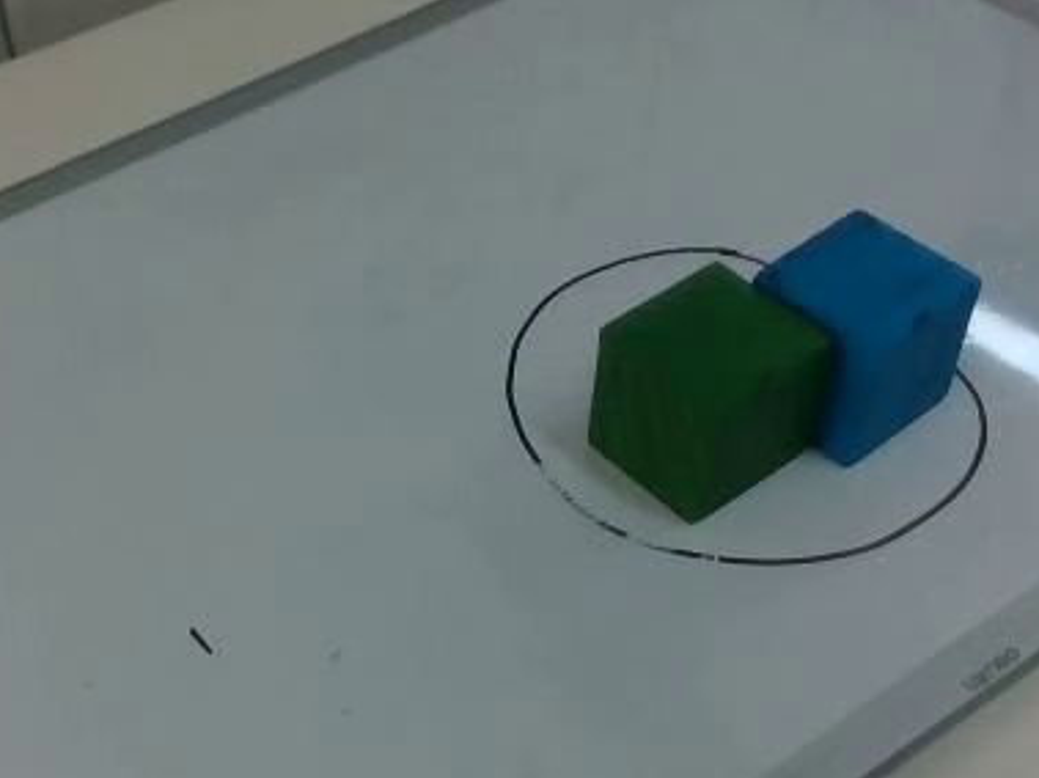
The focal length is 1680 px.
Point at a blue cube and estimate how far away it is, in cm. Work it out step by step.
Location: (891, 303)
Endpoints: (815, 239), (927, 408)
Size in the image = sqrt((927 - 815)^2 + (408 - 239)^2) = 203 px
Actual size ≈ 6.6 cm
Depth = focal length * actual size / size in the image = 1680 * 6.6 / 203 = 54.6 cm
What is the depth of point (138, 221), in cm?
64.1
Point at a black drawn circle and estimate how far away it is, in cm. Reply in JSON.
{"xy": [982, 435], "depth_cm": 54.9}
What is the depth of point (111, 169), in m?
0.665
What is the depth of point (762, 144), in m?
0.661
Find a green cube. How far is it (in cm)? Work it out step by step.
Location: (713, 372)
Endpoints: (633, 479), (774, 300)
Size in the image = sqrt((774 - 633)^2 + (479 - 300)^2) = 228 px
Actual size ≈ 6.9 cm
Depth = focal length * actual size / size in the image = 1680 * 6.9 / 228 = 50.8 cm
